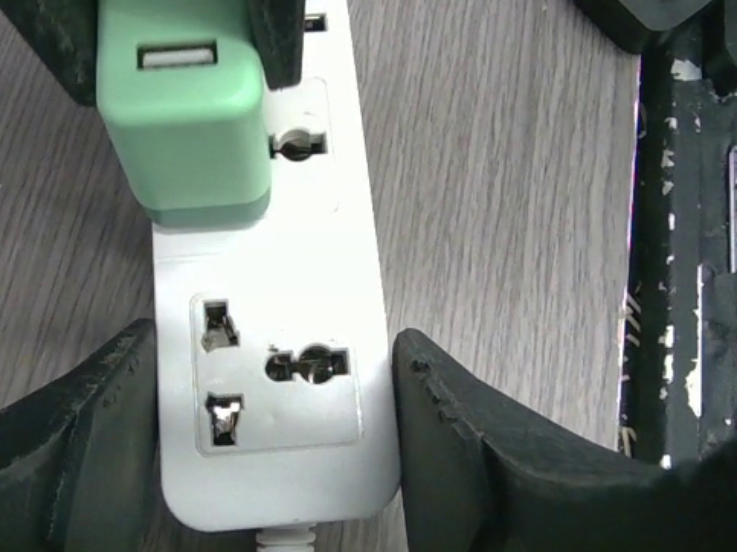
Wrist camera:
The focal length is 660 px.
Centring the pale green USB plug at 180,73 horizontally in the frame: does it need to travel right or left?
Right.
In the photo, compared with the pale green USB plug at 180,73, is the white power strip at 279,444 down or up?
Down.
